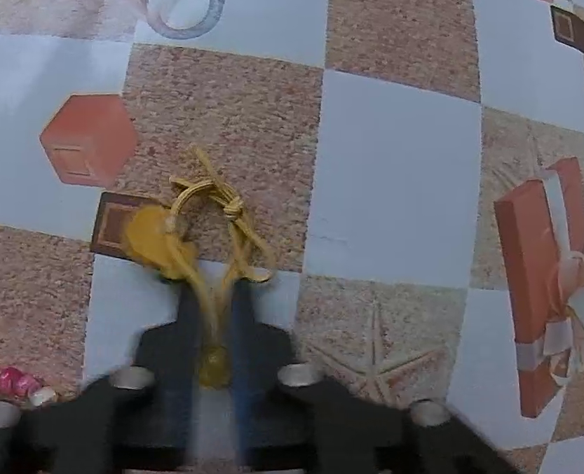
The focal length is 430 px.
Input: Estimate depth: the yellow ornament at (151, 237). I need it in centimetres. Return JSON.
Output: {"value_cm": 12.3}
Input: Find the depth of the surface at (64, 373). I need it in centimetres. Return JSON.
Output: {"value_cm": 12.1}
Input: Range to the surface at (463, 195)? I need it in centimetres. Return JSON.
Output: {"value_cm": 14.5}
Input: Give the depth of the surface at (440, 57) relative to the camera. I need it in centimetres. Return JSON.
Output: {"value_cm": 14.3}
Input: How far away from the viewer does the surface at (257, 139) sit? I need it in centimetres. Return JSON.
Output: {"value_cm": 13.1}
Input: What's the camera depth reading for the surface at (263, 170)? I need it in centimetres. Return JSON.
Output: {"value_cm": 13.2}
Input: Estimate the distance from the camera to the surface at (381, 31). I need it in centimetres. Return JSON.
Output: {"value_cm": 13.9}
